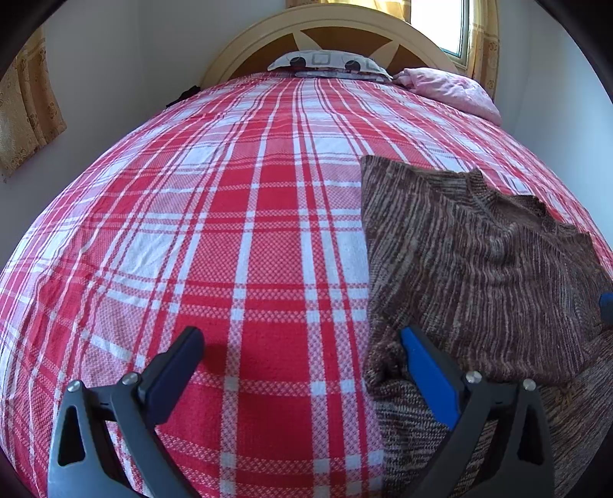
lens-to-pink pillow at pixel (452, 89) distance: 0.733 m
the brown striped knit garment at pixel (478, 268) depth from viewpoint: 0.131 m
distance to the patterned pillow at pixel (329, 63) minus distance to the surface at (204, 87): -0.330 m
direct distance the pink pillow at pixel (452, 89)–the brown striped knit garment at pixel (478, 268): 1.215 m
